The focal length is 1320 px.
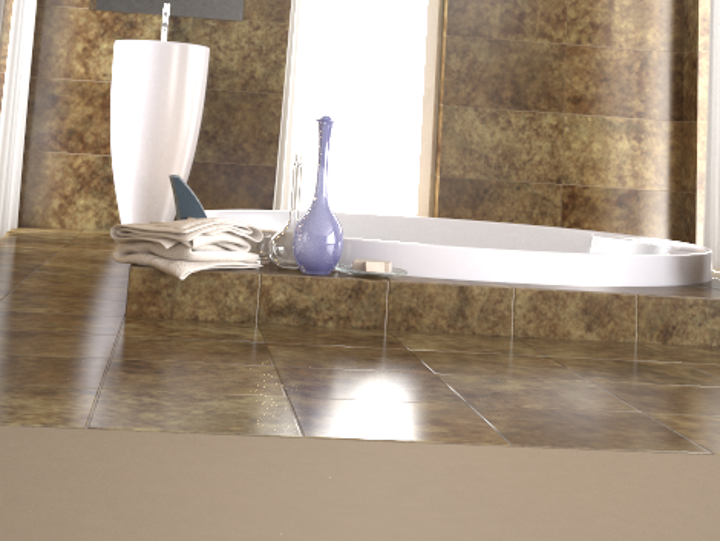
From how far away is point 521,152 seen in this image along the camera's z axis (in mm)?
6870

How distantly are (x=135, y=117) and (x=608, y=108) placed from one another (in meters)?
2.44

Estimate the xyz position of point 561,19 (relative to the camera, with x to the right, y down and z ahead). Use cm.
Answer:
(105, -127, 683)

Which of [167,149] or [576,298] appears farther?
[167,149]

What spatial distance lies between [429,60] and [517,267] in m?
3.29

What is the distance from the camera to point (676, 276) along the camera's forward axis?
13.2 feet

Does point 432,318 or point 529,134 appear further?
point 529,134

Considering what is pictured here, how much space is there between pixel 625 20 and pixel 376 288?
3.80 m

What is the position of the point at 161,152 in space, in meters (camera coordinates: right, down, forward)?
(-0.92, -0.53, 6.23)

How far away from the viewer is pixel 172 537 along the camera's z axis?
165 centimetres

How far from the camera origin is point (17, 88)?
220 inches

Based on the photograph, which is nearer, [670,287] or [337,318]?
[337,318]

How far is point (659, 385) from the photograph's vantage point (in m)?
2.98

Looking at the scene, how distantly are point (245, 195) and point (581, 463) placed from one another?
4662mm

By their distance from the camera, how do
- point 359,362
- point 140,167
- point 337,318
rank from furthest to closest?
point 140,167 > point 337,318 > point 359,362

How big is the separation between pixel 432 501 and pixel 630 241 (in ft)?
10.5

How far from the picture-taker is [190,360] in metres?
2.88

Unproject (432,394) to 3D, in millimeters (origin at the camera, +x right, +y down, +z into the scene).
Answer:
(138, 222, 2680)

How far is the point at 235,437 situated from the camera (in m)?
2.19

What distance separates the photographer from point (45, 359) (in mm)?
2778

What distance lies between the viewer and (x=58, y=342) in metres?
3.01

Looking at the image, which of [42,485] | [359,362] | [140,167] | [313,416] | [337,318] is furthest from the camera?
[140,167]

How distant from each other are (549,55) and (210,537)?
5.49 meters
